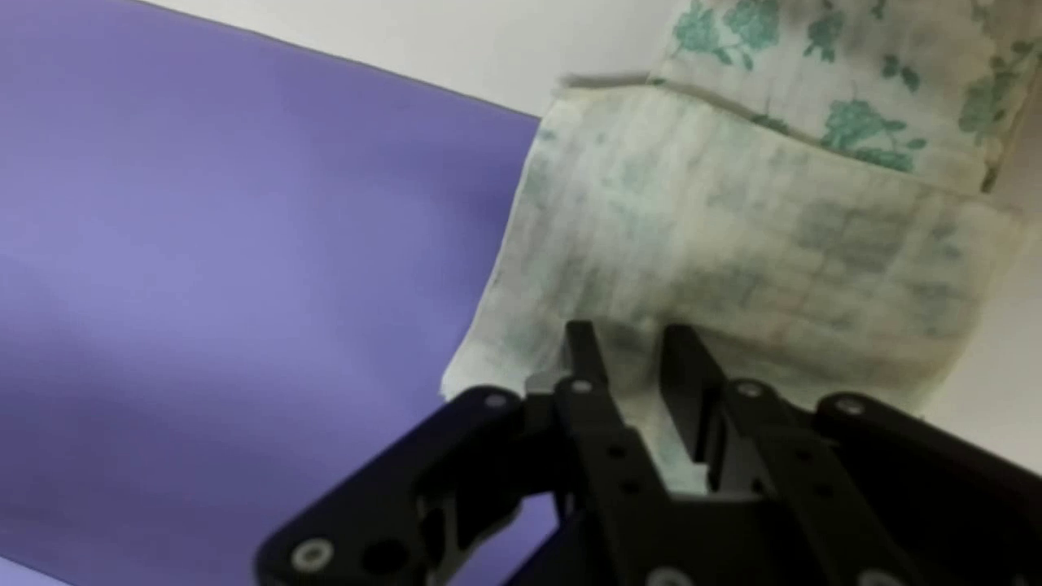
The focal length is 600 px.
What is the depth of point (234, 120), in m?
0.162
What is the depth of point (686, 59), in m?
0.160
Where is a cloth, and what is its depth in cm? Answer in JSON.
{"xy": [693, 220], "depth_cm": 16.3}
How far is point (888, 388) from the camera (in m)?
0.176
